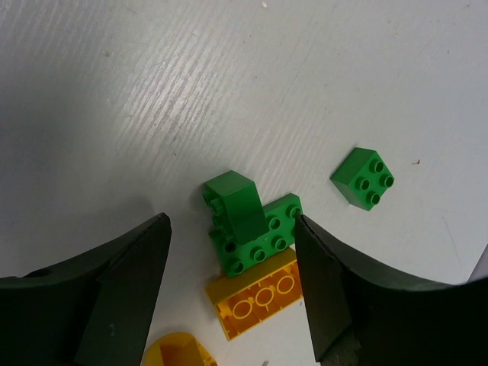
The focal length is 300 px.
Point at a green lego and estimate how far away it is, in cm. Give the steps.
Position in the image: (363, 177)
Edge pixels: (347, 198), (381, 158)
Apparent size = √((381 - 347)² + (198 - 158)²) = 52 px
Physical size ≈ 3.7 cm
Depth = focal length · physical size / apparent size = 300 · 3.7 / 52 = 21.3 cm
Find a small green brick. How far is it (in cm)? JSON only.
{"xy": [231, 194], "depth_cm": 15.4}
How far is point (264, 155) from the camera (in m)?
0.190
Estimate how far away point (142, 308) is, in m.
0.112
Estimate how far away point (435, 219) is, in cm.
28.0
